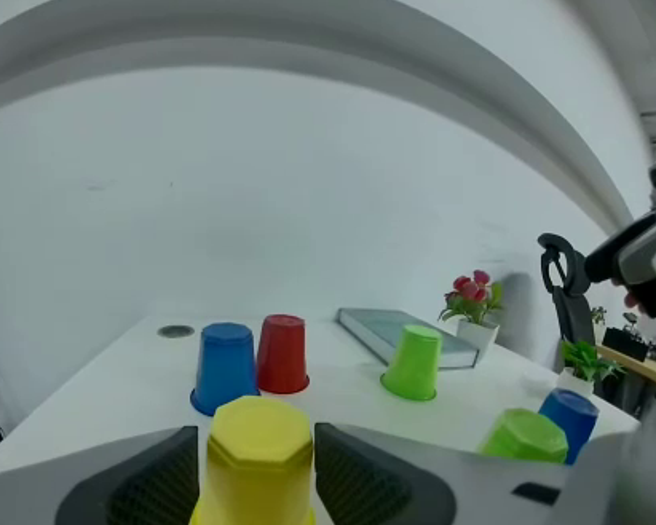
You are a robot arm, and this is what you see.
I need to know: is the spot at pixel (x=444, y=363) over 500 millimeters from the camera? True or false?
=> false
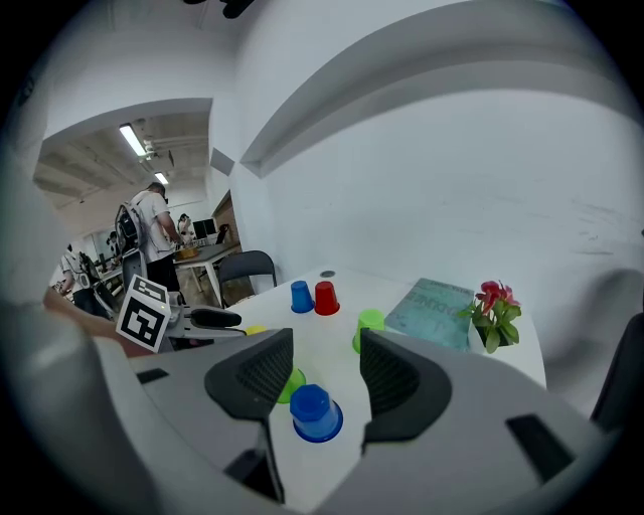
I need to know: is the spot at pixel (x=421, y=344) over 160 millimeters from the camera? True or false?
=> false
